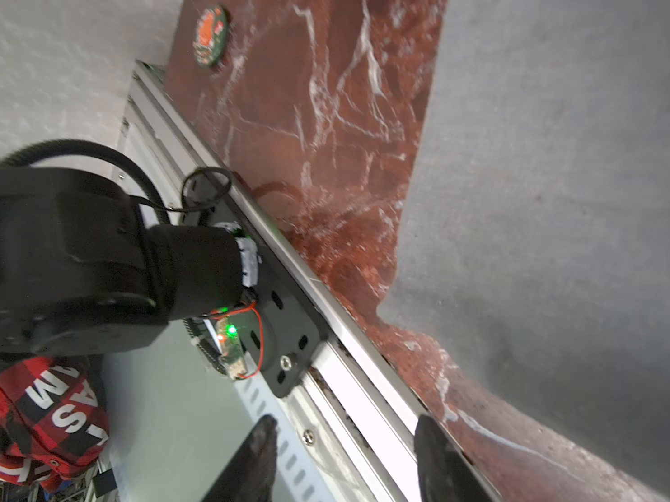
- gripper advance to level with the round badge located at 210,37 (inches): 10.4
- TCP correction for the round badge located at 210,37 (inches): left 4.5, up 5.0
